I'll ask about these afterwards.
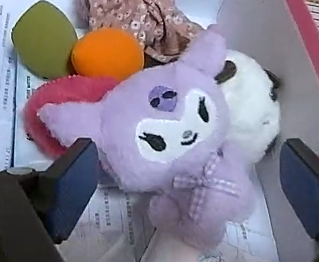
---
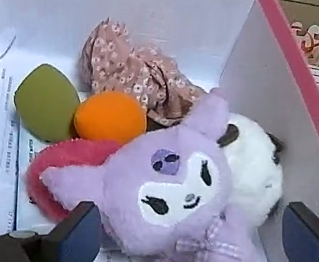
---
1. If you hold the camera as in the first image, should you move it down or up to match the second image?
Up
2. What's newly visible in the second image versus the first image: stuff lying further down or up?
Up
